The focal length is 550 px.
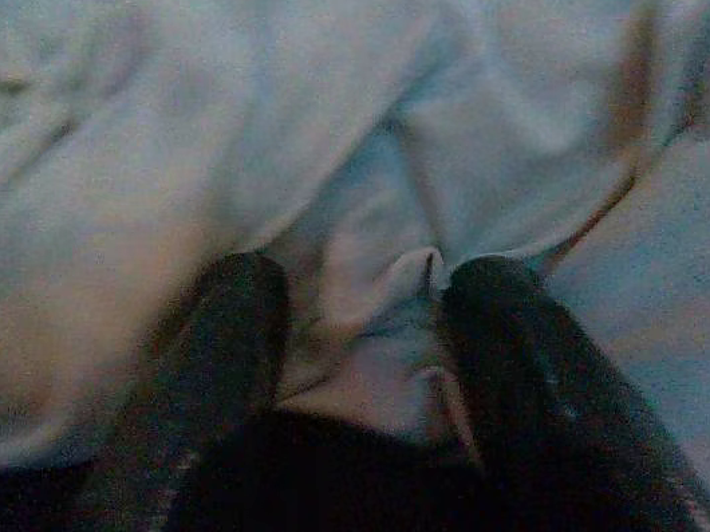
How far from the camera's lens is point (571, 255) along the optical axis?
9.1 centimetres

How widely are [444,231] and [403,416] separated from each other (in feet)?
0.12

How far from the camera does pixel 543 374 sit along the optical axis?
6.9 cm

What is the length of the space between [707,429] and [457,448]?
37 millimetres

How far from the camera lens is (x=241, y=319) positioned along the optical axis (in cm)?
7.6

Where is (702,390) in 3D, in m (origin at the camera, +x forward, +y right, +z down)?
(0.082, 0.051, 0.018)

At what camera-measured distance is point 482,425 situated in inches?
3.10

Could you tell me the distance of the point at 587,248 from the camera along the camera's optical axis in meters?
0.09

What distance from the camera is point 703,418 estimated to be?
0.08 meters

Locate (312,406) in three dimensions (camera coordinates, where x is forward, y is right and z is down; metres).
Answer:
(0.094, -0.008, 0.024)

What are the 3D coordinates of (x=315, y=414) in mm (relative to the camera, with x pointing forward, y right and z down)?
(93, -7, 26)

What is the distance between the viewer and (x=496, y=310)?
8.2 cm

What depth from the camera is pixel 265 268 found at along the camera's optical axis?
0.09 metres

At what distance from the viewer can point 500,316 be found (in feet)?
0.26
